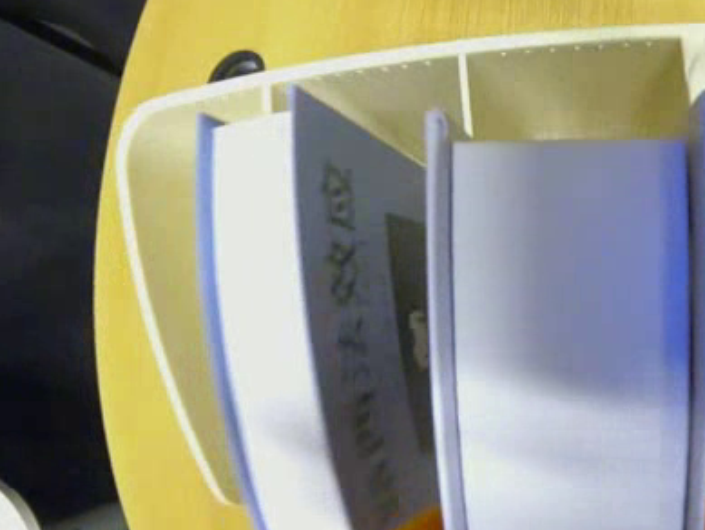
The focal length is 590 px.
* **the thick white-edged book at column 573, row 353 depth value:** 8.5 centimetres
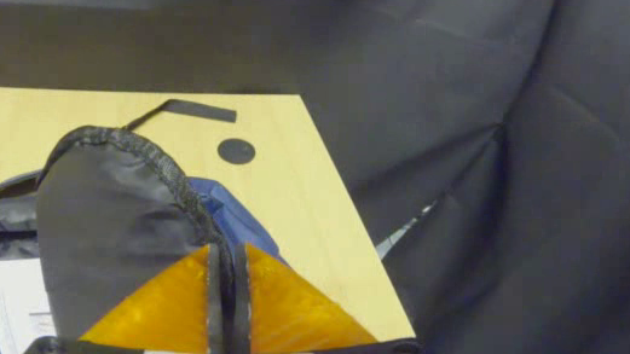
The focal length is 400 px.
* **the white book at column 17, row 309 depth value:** 28.9 centimetres
